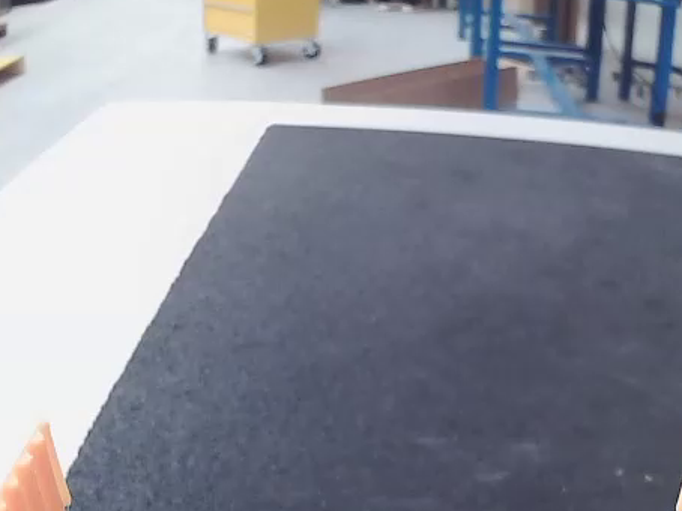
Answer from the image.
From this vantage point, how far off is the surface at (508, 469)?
411mm

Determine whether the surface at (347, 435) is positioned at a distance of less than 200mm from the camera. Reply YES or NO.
NO

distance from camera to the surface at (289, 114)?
1035mm

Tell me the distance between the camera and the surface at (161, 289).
599mm

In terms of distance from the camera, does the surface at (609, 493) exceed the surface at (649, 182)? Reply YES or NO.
NO

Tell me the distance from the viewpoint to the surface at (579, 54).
4599mm

